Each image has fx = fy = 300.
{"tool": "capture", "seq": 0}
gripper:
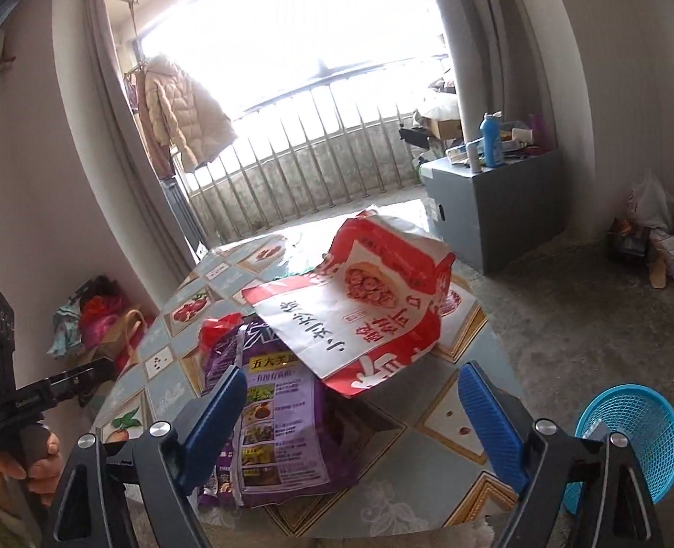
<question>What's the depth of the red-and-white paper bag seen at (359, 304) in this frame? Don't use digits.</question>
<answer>thirty centimetres</answer>
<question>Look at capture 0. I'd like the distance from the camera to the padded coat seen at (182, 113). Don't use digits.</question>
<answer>one hundred sixty-two centimetres</answer>
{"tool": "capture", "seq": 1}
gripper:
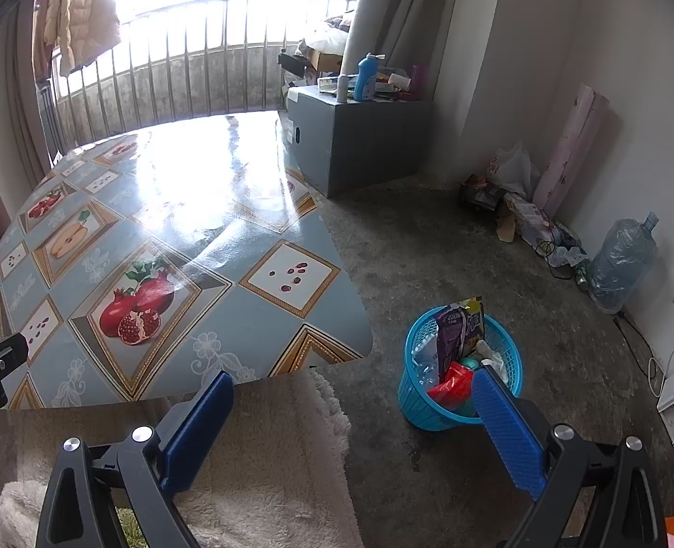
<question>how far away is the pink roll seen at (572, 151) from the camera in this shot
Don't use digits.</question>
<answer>ninety-five centimetres</answer>
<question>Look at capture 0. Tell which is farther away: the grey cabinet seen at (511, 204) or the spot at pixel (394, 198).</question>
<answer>the spot at pixel (394, 198)</answer>
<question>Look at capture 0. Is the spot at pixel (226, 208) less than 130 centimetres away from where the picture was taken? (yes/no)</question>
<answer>no</answer>
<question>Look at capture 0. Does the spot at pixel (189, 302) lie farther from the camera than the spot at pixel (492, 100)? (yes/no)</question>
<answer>no</answer>
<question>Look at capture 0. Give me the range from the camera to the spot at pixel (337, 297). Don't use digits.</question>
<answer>thirty-one centimetres</answer>
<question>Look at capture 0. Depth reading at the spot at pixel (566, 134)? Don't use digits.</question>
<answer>ninety-one centimetres</answer>
